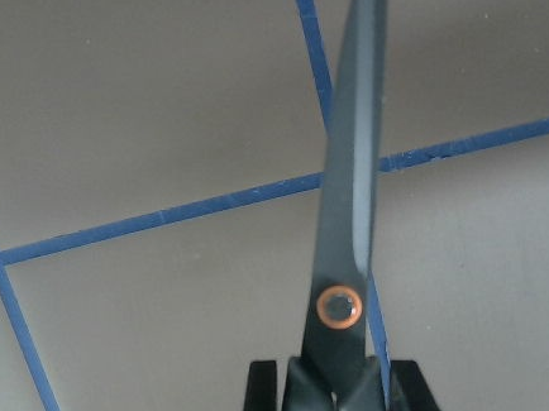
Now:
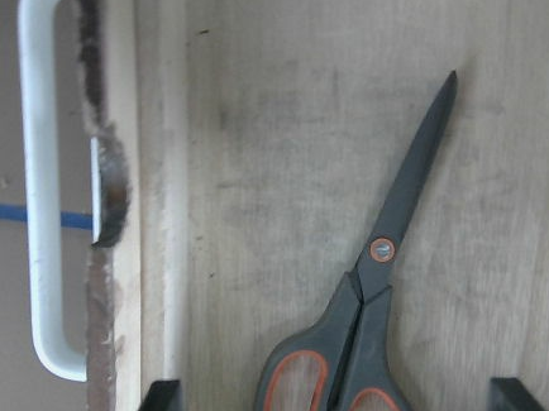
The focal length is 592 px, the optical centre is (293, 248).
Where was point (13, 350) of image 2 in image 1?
out of view
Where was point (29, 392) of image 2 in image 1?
[131, 23]
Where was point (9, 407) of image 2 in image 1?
[117, 49]
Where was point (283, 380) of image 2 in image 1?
out of view
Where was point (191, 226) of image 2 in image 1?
out of view
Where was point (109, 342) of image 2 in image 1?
out of view
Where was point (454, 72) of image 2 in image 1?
out of view
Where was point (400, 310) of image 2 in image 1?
out of view
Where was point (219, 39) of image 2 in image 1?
out of view
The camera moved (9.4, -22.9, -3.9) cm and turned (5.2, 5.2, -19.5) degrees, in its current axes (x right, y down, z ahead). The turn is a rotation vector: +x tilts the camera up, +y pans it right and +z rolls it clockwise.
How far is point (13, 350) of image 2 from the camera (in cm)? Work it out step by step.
In image 1: out of view, so can't triangulate
Depth ≈ 39.0 cm
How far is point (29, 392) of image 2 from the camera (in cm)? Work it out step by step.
In image 1: (131, 23)
Lens distortion: small
With the camera's turn undone = (131, 23) rotated by (-5.2, -5.2, 19.5) degrees = (155, 28)
Disparity in y = 28 − 392 = -364 px
Pixels from centre = 28 − 248 = -220 px
Depth = (focal length × move down − pixels from centre × move ahead) ÷ disparity = (592 × (-22.9) − (-220) × (-3.9)) ÷ (-364) = (-13556.8 − 858) ÷ (-364) = -14414.8 ÷ (-364) = 39.6 cm
